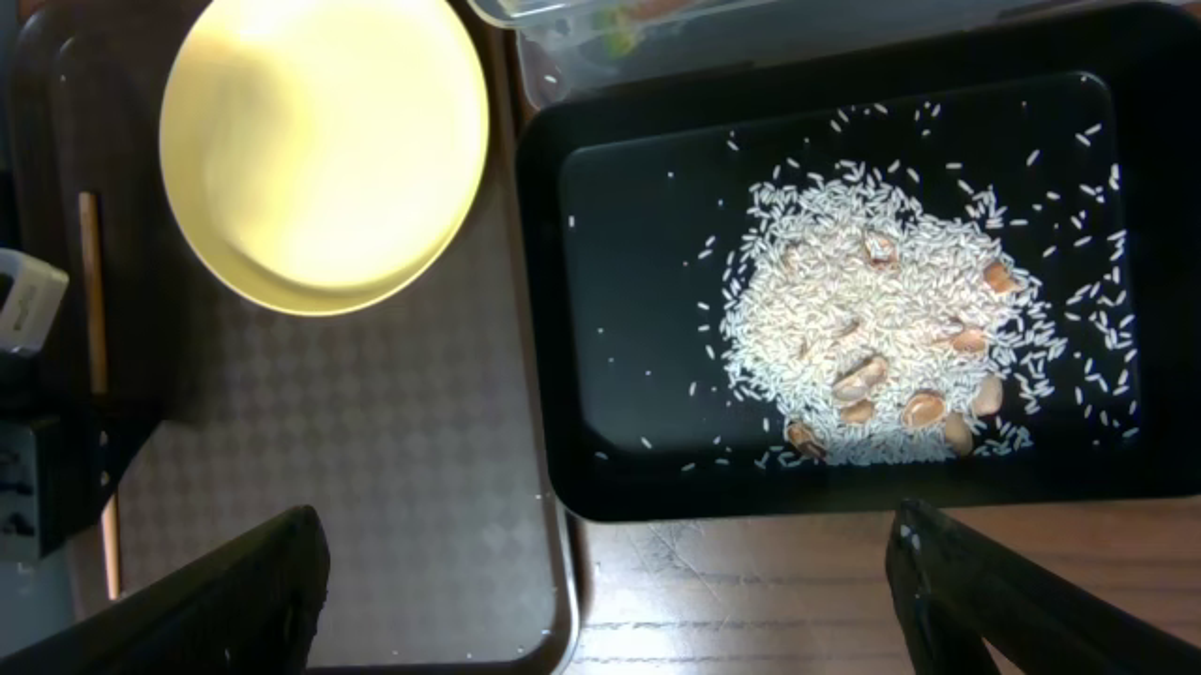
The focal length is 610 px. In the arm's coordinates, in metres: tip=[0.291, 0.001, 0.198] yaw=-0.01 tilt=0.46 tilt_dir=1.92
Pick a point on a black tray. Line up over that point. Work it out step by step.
Black tray: at (1074, 64)
Spot straight below the gripper: (670, 408)
Offset right in the picture: about 0.171 m
Offset up in the picture: about 0.150 m
Picture right, in the arm's axes = (cos(yaw), sin(yaw)) = (cos(-0.01), sin(-0.01)) = (1.000, -0.010)
Picture up, in the arm's axes = (-sin(yaw), cos(yaw)) = (0.010, 1.000)
Move = offset right * picture right + offset up * picture up = 0.171 * (1.000, -0.010) + 0.150 * (0.010, 1.000) = (0.173, 0.148) m
Target = tip + move = (0.291, 0.001) + (0.173, 0.148) = (0.464, 0.149) m
Length of the move = sqrt(0.173^2 + 0.148^2) = 0.228 m
Lined up already (within 0.02 m)? 0.228 >= 0.02, so no
